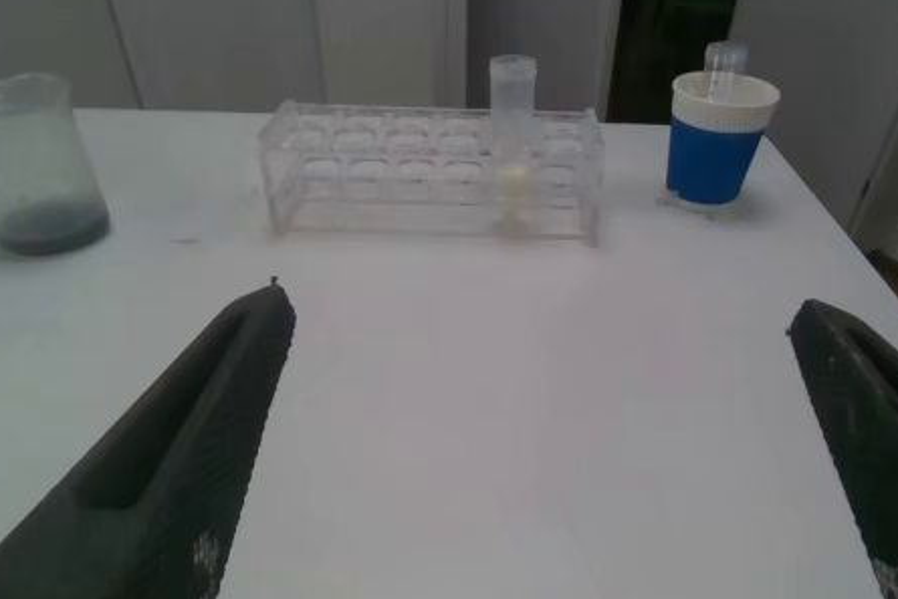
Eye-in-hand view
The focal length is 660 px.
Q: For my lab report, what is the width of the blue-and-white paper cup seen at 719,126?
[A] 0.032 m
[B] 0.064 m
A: [B] 0.064 m
